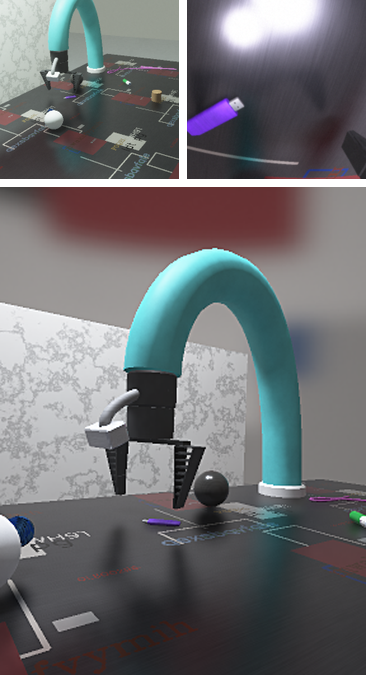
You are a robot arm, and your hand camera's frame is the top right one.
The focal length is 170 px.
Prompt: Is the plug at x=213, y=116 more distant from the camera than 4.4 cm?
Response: yes

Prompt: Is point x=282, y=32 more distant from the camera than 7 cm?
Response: yes

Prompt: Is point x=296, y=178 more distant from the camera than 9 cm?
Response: yes

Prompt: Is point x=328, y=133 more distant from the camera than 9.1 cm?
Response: yes

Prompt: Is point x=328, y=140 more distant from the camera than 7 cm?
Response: yes

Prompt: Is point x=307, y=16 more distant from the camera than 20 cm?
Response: no

